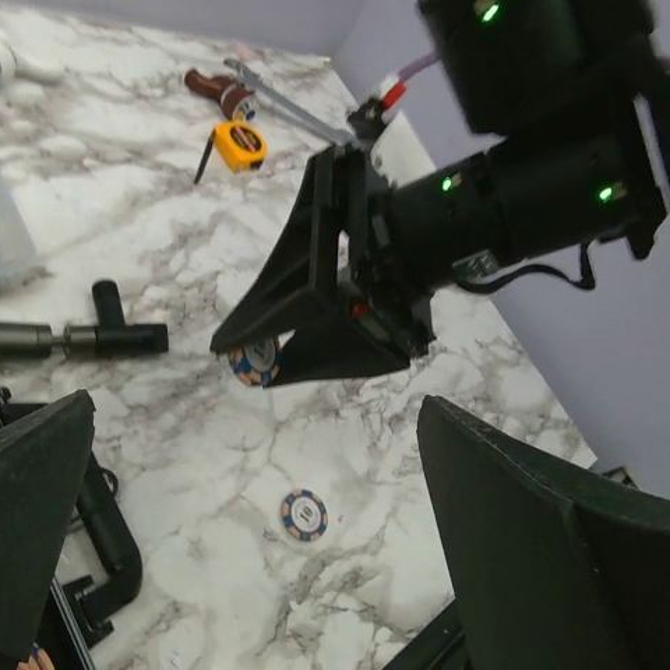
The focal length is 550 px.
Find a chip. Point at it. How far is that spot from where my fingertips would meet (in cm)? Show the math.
Where the fingertips would meet: pixel (253, 410), depth ~ 14.9 cm
Chip: pixel (303, 510), depth ~ 43.4 cm
Ahead = object depth - fingertip depth = 43.4 - 14.9 = 28.5 cm
Right of the fingertips ~ 2.7 cm
Down from the fingertips ~ 11.5 cm
Distance = sqrt(ahead**2 + right**2 + down**2) = sqrt(28.5**2 + 2.7**2 + 11.5**2) = 30.9 cm
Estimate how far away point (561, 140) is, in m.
0.22
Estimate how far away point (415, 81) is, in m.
0.79
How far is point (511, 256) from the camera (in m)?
0.25
